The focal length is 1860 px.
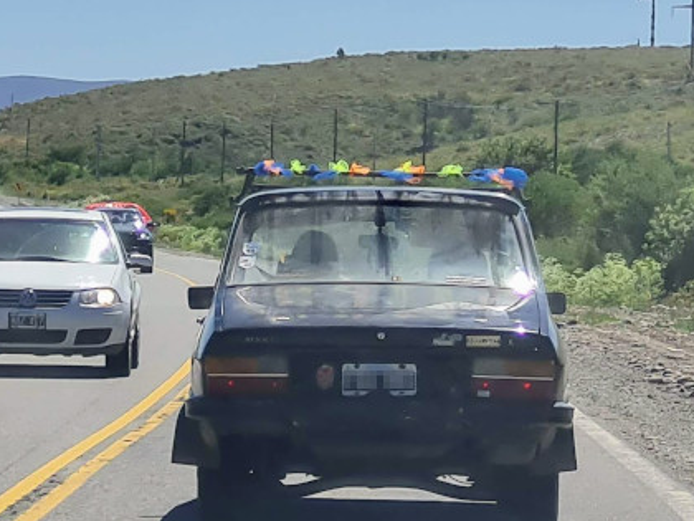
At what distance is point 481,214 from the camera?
10.1m

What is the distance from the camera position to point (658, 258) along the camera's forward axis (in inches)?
1620

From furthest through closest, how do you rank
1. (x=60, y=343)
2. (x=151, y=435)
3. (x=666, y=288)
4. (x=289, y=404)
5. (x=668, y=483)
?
(x=666, y=288)
(x=60, y=343)
(x=151, y=435)
(x=668, y=483)
(x=289, y=404)

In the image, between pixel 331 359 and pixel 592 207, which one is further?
pixel 592 207

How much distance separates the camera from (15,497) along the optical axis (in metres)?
10.8

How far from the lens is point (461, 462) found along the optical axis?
8.85 meters

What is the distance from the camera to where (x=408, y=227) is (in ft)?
32.8

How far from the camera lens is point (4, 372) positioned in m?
19.6

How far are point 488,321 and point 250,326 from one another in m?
1.15

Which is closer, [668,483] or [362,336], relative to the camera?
[362,336]

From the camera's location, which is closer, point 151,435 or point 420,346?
point 420,346

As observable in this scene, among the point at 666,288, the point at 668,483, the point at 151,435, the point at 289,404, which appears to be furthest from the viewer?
the point at 666,288

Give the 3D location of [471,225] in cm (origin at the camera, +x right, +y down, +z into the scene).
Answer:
(68, -19, 1006)

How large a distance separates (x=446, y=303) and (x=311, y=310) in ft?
2.32

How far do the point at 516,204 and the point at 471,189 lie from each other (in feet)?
1.27

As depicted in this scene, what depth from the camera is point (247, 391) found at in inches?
349

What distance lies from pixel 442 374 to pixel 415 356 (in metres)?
0.16

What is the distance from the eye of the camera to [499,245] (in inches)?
395

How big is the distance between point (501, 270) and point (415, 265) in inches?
18.2

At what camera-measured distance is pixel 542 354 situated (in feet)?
29.2

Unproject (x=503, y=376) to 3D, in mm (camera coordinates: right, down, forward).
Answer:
(746, 552, 8845)

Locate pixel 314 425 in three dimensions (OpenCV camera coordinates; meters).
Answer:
(-0.15, 0.78, 8.75)

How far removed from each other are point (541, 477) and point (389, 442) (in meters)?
0.88
